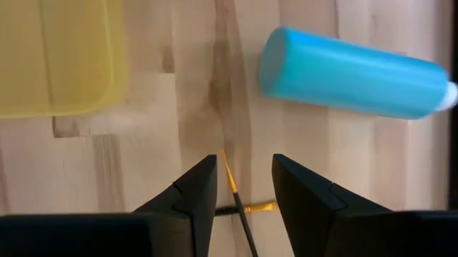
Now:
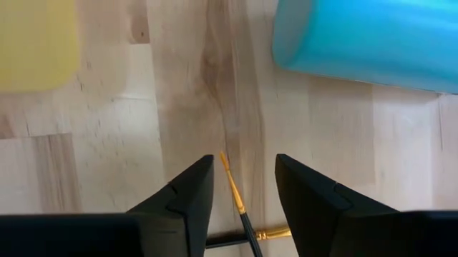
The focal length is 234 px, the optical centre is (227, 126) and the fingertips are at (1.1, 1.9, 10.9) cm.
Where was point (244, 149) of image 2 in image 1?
[238, 147]
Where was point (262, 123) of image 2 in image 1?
[251, 130]
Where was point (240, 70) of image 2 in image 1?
[235, 93]
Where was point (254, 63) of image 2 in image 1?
[246, 89]
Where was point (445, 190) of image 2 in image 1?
[380, 180]
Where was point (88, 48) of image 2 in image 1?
[131, 76]
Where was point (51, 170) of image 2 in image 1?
[103, 159]
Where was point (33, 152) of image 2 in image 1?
[92, 146]
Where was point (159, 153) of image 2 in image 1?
[178, 149]
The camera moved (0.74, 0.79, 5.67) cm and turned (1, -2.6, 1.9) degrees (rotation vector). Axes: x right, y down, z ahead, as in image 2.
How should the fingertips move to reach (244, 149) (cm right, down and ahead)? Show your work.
Same point in image 1: (238, 147)
Lens distortion: small
With the camera's turn undone = (238, 147) rotated by (-1, 2.6, -1.9) degrees = (249, 151)
Parallax in x = 249 - 244 = 5 px, too small to triangulate
Estimated depth: about 13.4 cm
Right of the camera = (x - centre x) * depth / focal length = (244 - 227) * 13.4 / 234 = 1.0 cm
Down from the camera = (y - centre y) * depth / focal length = (149 - 126) * 13.4 / 234 = 1.3 cm
Offset = (right, down, depth) - fingertips = (1.0, 1.3, 13.4) - (1.1, 1.9, 10.9) = (-0.1, -0.6, 2.5) cm
Between the fingers? no
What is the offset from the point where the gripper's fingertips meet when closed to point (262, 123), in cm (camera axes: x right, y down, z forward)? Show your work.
Same point in image 1: (251, 130)
Lens distortion: small
With the camera's turn undone = (251, 130) rotated by (-1, 2.6, -1.9) degrees = (262, 133)
Parallax in y = 133 - 123 = 10 px
Pixels from centre = 133 - 126 = 7 px
Depth = (focal length * move down - pixels from centre * move ahead) / parallax = (234 * 0.79 - 7 * 5.67) / 10 = (184.86 - 39.69) / 10 = 145.17 / 10 = 14.5 cm
Right of the camera = (x - centre x) * depth / focal length = (262 - 227) * 14.5 / 234 = 2.2 cm
Down from the camera = (y - centre y) * depth / focal length = (123 - 126) * 14.5 / 234 = -0.2 cm
Offset = (right, down, depth) - fingertips = (2.2, -0.2, 14.5) - (1.1, 1.9, 10.9) = (1.1, -2.1, 3.6) cm
Between the fingers? no
